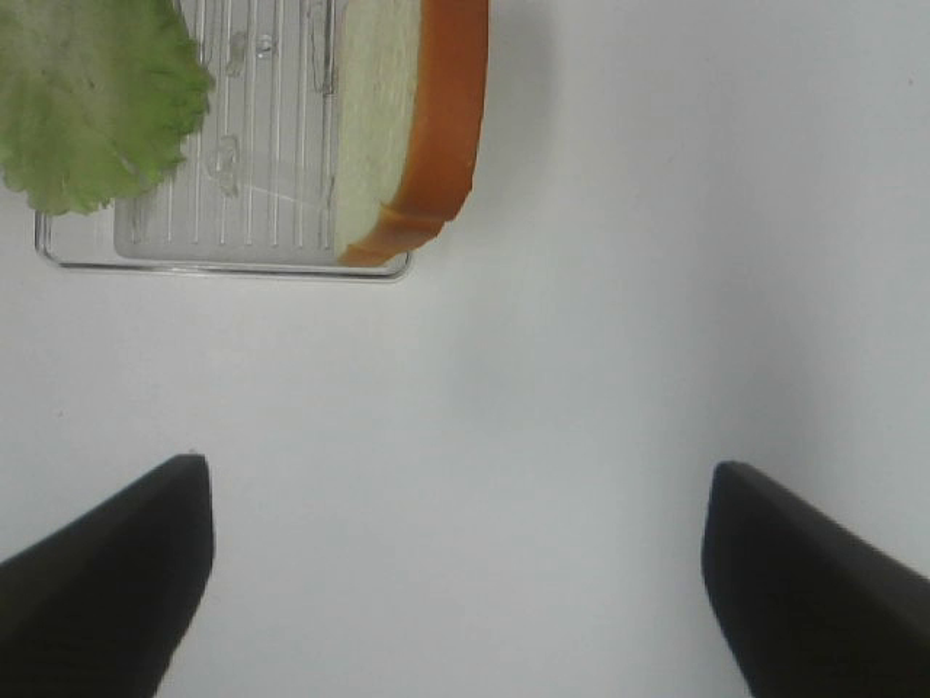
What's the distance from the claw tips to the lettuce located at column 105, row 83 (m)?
~0.243 metres.

